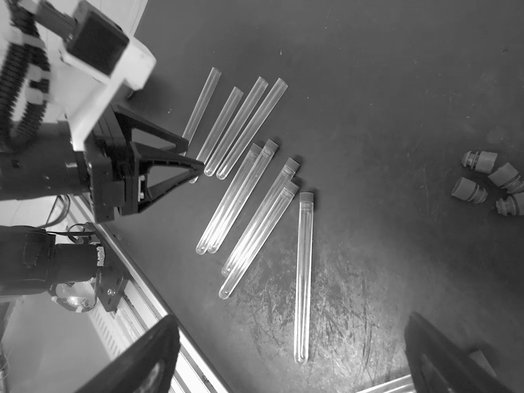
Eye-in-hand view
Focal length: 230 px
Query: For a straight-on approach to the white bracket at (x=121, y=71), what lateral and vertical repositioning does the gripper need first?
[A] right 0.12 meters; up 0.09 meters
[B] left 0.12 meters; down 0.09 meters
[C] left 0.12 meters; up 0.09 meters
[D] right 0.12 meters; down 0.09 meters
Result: C
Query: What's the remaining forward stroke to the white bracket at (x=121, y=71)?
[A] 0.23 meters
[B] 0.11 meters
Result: B
